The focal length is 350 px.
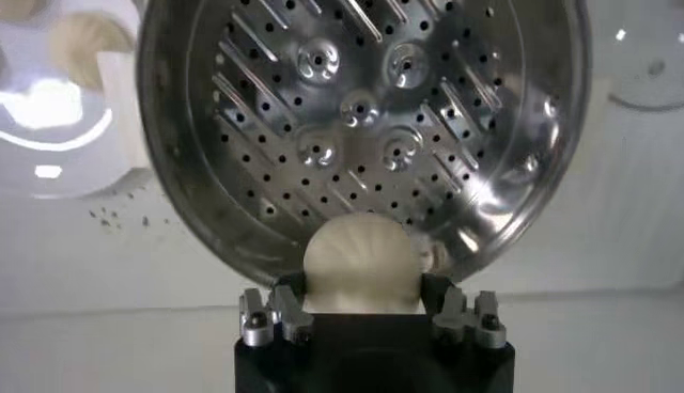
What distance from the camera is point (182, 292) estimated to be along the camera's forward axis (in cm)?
52.1

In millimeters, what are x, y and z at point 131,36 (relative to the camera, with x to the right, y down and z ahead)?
(-229, -172, 370)

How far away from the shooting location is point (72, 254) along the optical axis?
492 millimetres

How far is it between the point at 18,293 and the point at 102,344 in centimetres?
16.3

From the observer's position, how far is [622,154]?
440mm

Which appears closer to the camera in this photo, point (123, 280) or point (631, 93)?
point (631, 93)

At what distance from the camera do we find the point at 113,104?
400 mm

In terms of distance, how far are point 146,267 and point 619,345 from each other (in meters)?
0.676

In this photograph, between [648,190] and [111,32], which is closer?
[111,32]

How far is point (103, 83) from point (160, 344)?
1.131 ft

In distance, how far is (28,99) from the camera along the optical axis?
1.315 ft

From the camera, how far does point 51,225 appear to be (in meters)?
0.472

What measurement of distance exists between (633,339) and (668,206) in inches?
7.55

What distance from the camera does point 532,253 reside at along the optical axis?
505mm

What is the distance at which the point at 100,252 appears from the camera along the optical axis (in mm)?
491

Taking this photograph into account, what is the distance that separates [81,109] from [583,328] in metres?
0.726

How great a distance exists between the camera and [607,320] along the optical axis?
521 mm

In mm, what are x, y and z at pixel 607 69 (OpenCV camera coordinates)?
(298, -146, 395)

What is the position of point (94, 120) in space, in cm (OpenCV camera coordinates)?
(-29.8, -9.2, 41.1)

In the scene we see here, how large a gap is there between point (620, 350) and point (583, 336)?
4.3 centimetres

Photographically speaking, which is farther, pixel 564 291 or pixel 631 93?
pixel 564 291
